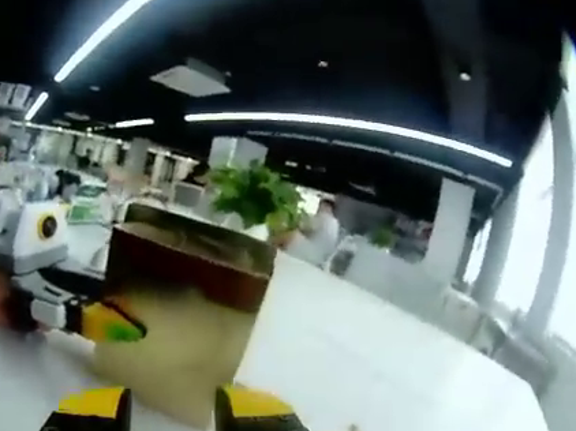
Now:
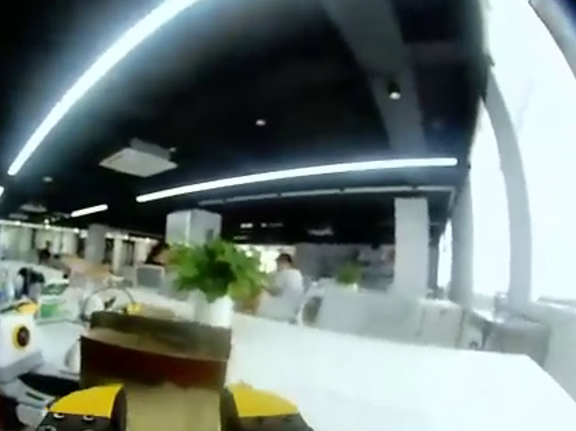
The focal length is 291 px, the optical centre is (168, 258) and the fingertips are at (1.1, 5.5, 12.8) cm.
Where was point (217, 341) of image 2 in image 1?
[260, 254]
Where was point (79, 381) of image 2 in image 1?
[104, 280]
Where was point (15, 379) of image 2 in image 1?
[34, 272]
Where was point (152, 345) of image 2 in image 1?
[189, 246]
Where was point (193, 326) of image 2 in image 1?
[235, 234]
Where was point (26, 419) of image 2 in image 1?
[40, 316]
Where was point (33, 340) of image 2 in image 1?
[60, 233]
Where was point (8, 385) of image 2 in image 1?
[26, 277]
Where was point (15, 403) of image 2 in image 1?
[31, 297]
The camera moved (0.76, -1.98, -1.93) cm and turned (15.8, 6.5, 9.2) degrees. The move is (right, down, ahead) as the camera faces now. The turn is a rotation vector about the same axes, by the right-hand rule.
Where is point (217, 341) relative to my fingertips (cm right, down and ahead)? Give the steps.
Same point in image 1: (260, 254)
Lens distortion: too large to triangulate
Depth by eye ≈ 21.8 cm
Right of the camera ≈ 3.8 cm
Down from the camera ≈ 6.5 cm
Offset = (right, down, depth) - fingertips = (3.8, 6.5, 21.8) - (1.1, 5.5, 12.8) = (2.7, 1.0, 9.0) cm
Is that point where the fingertips would close? no
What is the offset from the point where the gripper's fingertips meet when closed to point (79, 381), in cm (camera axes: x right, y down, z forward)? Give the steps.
Same point in image 1: (104, 280)
Lens distortion: too large to triangulate
Depth by eye ≈ 24.0 cm
Right of the camera ≈ -8.2 cm
Down from the camera ≈ 11.3 cm
Offset = (right, down, depth) - fingertips = (-8.2, 11.3, 24.0) - (1.1, 5.5, 12.8) = (-9.3, 5.8, 11.2) cm
Is that point where the fingertips would close? no
